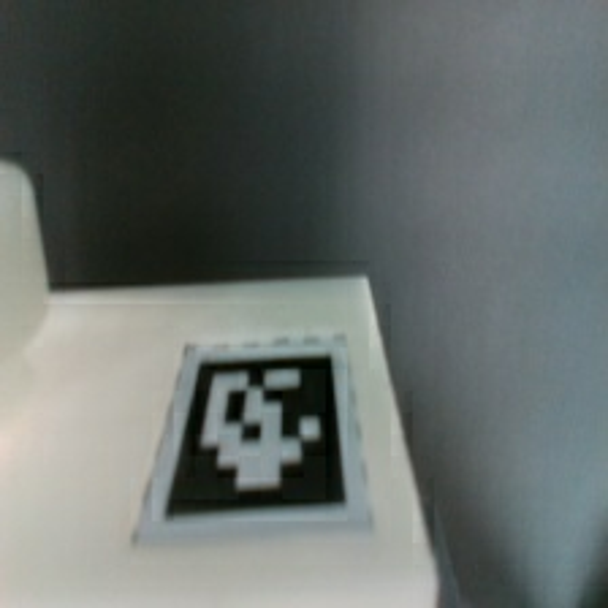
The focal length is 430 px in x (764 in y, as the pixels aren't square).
What's the additional depth of the spot at pixel column 533, row 313 compared with the spot at pixel column 185, row 270? Measure in cm.
approx. 2 centimeters
Give me the depth of the spot at pixel column 305, row 199. Measure in cm.
approx. 12 centimeters
What's the range from the camera to the spot at pixel column 139, row 71? Measure in cm.
approx. 11 centimeters
How far back from the lens is the spot at pixel column 446, row 297? Measure in cm.
approx. 14 centimeters
How far apart are the spot at pixel column 305, row 199 and the spot at pixel column 533, row 313 in real space, point to point? Measure in cm.
approx. 8 centimeters
From where this photo was taken, how far away is the spot at pixel column 128, row 96? Measure in cm.
approx. 11 centimeters
How far off is the spot at pixel column 422, row 175 from whoever took this picture? Measure in cm.
approx. 13 centimeters
